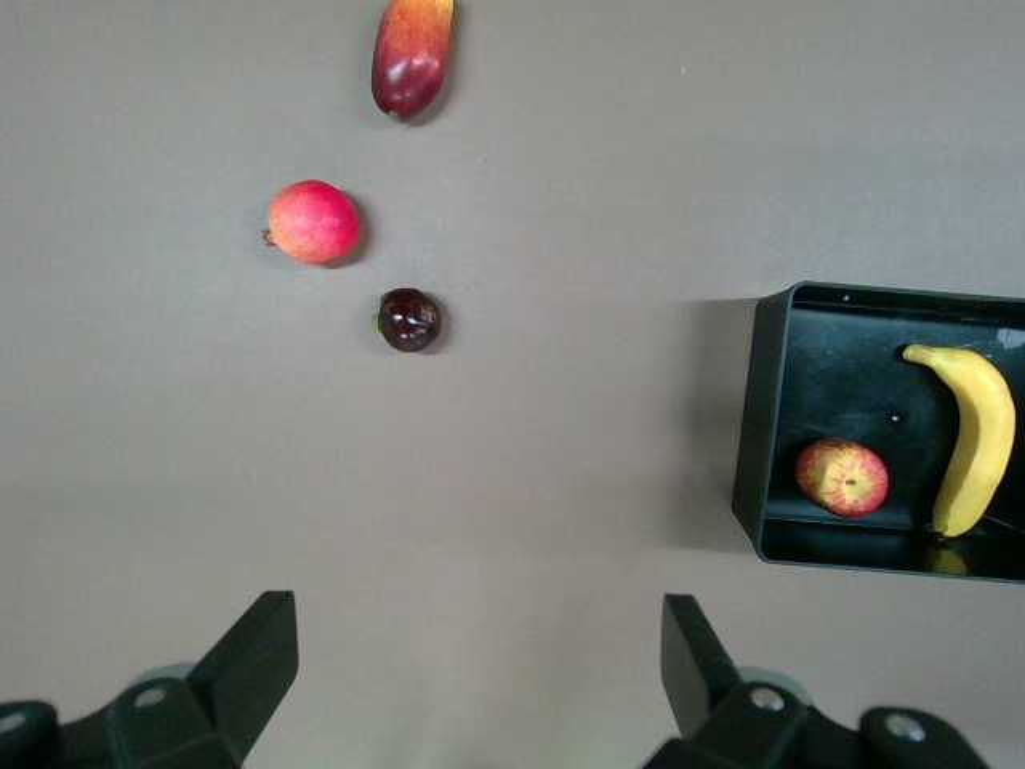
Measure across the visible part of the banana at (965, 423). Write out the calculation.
True size ~ 16.1 cm
Edges: (952, 348), (983, 515)
Size in pixels = sqrt((983 - 952)**2 + (515 - 348)**2) = 170 px
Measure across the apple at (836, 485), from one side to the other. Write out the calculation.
True size ~ 6.6 cm
Edges: (825, 509), (857, 444)
Size in pixels = sqrt((857 - 825)**2 + (509 - 444)**2) = 72 px
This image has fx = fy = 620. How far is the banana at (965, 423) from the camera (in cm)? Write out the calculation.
Distance from the camera = focal length * true size / size in pixels = 620 * 16.1 / 170 = 58.7 cm
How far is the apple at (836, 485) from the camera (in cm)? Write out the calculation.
Distance from the camera = focal length * true size / size in pixels = 620 * 6.6 / 72 = 56.8 cm
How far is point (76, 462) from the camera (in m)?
0.651
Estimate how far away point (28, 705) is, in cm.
10.1
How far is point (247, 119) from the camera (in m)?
0.604
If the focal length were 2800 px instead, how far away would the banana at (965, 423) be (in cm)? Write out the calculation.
Distance from the camera = focal length * true size / size in pixels = 2800 * 16.1 / 170 = 265.2 cm
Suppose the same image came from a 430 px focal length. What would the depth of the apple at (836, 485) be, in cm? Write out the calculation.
Distance from the camera = focal length * true size / size in pixels = 430 * 6.6 / 72 = 39.4 cm
